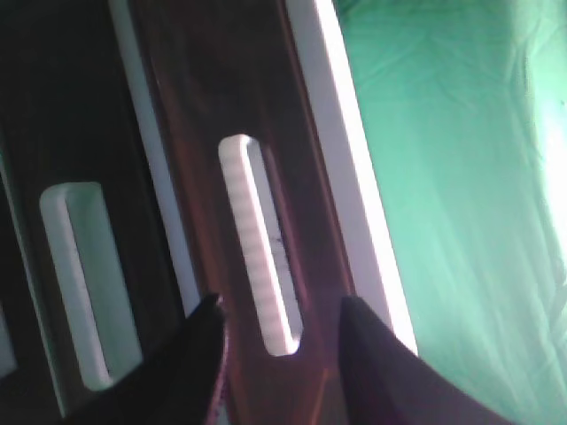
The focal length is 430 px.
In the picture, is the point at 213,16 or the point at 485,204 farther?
the point at 485,204

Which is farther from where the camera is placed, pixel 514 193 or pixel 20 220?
pixel 514 193

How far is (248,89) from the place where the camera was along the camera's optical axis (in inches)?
8.26

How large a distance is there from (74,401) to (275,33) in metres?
0.223

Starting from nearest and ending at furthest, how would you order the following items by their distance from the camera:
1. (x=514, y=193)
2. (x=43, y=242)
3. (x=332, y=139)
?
1. (x=332, y=139)
2. (x=43, y=242)
3. (x=514, y=193)

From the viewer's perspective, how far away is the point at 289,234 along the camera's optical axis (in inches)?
8.22

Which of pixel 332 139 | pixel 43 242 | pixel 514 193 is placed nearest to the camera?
pixel 332 139

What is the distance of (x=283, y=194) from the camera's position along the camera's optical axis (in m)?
0.209

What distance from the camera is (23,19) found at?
0.240 m

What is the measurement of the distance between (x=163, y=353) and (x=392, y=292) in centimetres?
14.4

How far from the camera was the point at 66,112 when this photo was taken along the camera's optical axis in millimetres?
234

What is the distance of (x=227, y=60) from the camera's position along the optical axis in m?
0.211

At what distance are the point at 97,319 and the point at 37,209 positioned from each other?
70mm

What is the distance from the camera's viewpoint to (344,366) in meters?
0.111

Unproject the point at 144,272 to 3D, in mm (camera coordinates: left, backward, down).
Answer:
(72, -223, 39)

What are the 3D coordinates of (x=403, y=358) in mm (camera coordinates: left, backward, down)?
(-23, -85, 31)

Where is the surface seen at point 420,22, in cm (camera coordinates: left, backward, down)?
(-12.6, -40.7, -16.2)

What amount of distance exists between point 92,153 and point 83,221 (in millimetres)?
36

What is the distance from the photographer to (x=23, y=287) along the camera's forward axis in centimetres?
24.8

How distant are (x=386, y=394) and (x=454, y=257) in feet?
1.209

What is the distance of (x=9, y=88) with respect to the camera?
24.3cm

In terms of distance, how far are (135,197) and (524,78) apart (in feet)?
1.123

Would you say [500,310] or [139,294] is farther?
[500,310]
